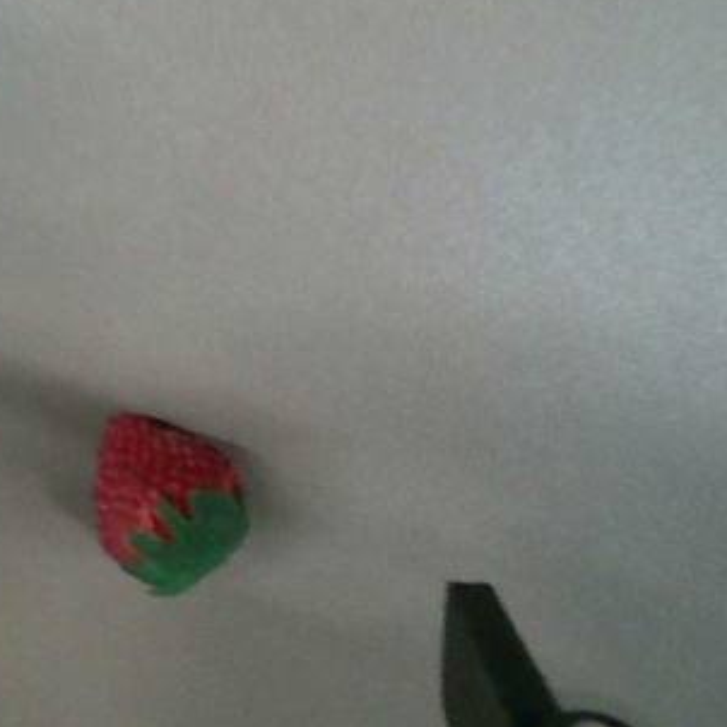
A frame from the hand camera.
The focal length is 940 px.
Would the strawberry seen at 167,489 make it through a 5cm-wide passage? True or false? true
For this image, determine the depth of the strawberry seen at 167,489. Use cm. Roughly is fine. 19
